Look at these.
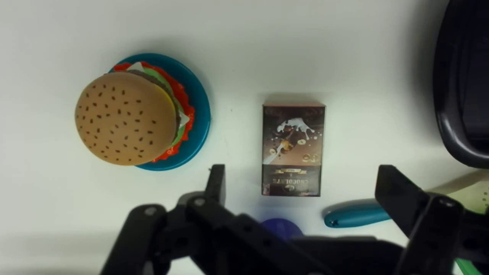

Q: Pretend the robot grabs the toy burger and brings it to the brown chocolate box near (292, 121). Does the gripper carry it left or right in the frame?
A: right
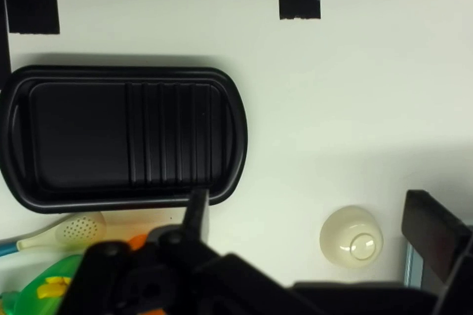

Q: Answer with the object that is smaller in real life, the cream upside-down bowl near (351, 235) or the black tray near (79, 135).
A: cream upside-down bowl
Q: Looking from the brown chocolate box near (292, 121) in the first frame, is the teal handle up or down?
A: down
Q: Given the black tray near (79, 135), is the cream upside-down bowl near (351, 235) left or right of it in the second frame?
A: right
